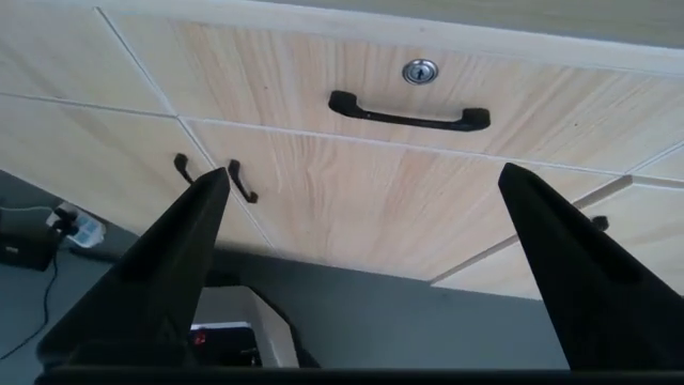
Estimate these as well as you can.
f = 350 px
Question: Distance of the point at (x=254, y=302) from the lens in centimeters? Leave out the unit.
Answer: 89.6

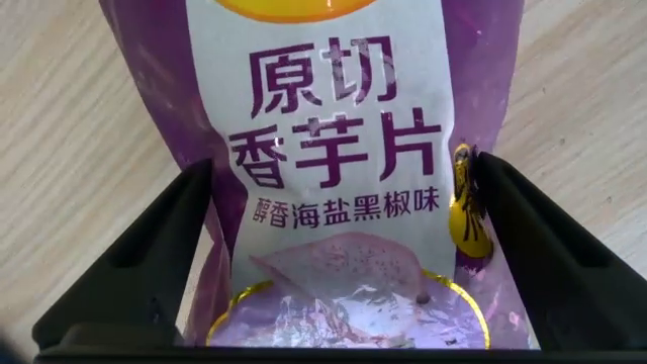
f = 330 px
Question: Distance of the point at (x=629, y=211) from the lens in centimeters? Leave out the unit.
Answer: 16.2

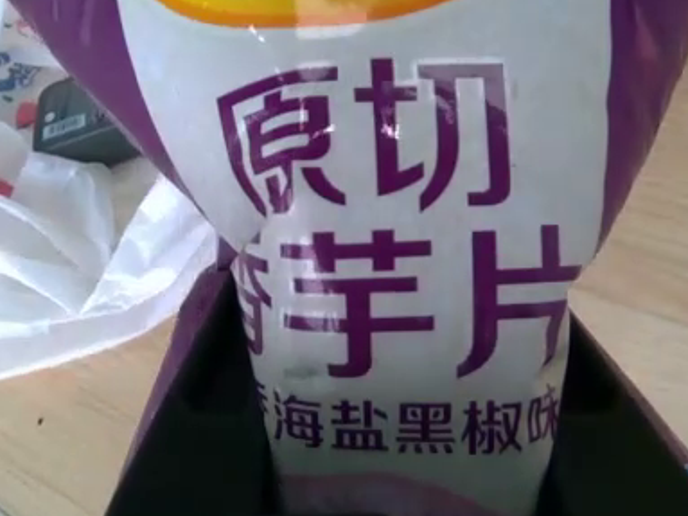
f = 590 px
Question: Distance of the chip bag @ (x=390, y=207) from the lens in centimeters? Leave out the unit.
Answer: 6.2

